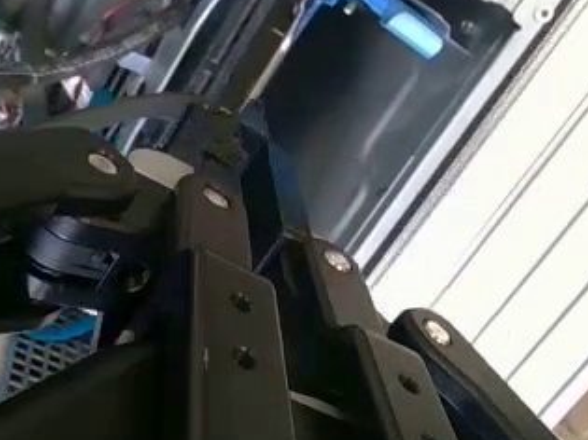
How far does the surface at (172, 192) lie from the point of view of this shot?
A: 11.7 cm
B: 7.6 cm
A
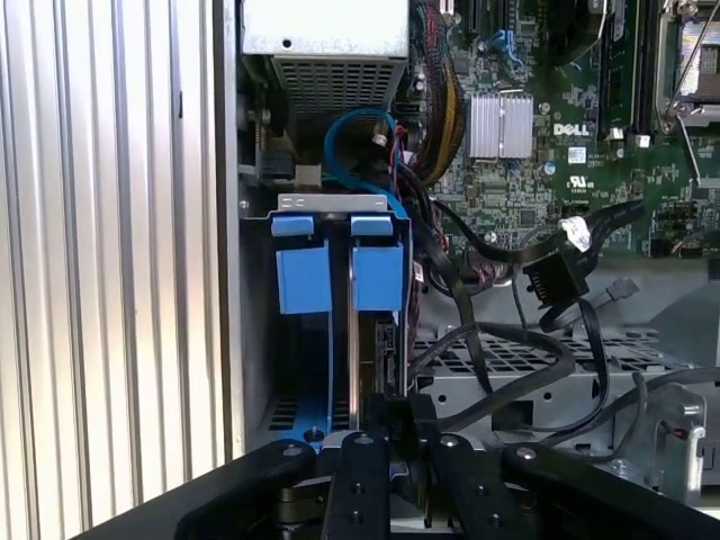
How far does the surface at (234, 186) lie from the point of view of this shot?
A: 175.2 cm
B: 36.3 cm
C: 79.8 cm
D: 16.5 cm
D
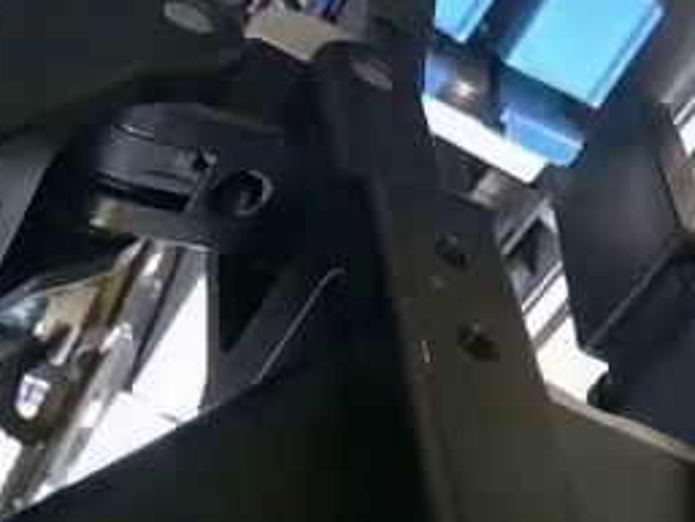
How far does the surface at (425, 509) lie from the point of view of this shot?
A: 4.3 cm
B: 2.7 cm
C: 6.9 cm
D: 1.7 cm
C
